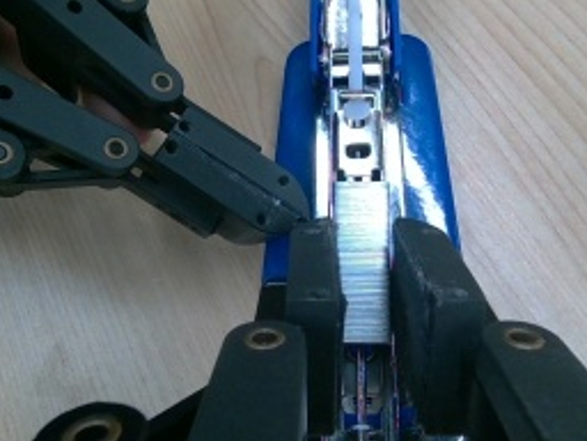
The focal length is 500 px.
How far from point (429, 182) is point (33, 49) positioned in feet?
0.365

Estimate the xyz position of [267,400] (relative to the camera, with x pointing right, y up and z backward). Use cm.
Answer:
(-0.3, -2.1, -5.7)

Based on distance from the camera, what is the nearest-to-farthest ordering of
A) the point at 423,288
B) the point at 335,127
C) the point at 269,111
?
the point at 423,288 < the point at 335,127 < the point at 269,111

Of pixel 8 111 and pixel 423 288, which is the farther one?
pixel 8 111

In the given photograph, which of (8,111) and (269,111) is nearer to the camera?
(8,111)

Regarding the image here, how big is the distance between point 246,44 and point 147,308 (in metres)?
0.101

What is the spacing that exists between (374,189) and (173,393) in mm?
90

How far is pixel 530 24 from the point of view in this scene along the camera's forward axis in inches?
6.78

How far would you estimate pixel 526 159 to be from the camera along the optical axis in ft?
0.505

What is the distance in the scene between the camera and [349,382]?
97 millimetres

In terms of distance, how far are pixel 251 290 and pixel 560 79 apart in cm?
12.3

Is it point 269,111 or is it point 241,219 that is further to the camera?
point 269,111

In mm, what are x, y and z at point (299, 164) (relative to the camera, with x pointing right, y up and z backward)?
(2, 17, -152)

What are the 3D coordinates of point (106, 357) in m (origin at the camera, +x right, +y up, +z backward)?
(-0.056, -0.041, -0.152)

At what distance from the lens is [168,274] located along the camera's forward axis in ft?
0.521

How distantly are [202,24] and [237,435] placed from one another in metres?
0.173

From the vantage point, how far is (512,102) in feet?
0.531

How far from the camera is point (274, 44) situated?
0.185 meters

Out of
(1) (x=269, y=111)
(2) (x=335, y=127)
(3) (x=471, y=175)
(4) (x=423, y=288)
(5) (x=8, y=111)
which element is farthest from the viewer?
(1) (x=269, y=111)

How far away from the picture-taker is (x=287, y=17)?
0.619 ft

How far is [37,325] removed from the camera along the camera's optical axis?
0.524ft

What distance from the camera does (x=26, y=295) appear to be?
0.164m

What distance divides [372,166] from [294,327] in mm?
54
